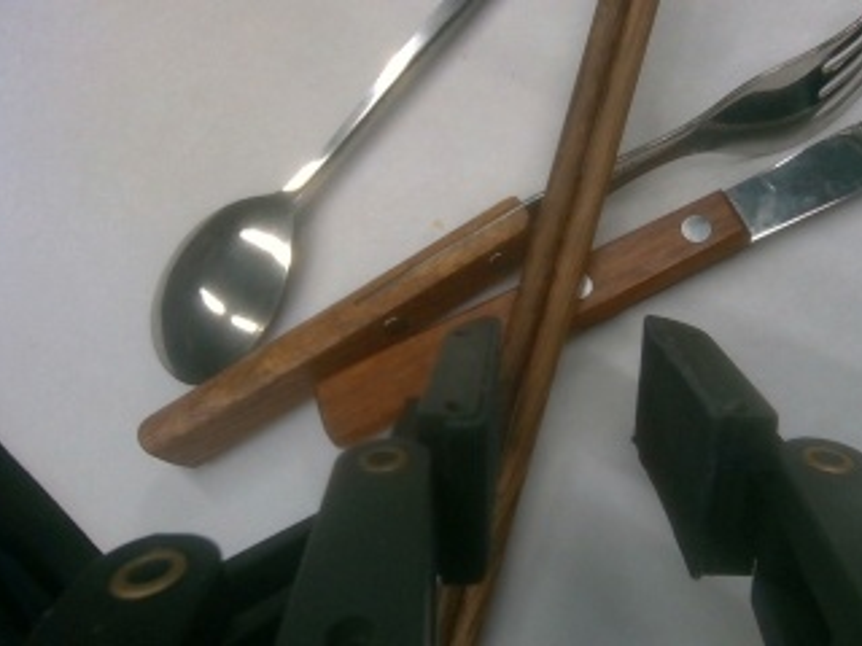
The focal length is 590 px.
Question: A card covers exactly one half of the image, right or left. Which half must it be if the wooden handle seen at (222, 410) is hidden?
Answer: Left

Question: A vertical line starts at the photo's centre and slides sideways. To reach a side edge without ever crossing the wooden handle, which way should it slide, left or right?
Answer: Right

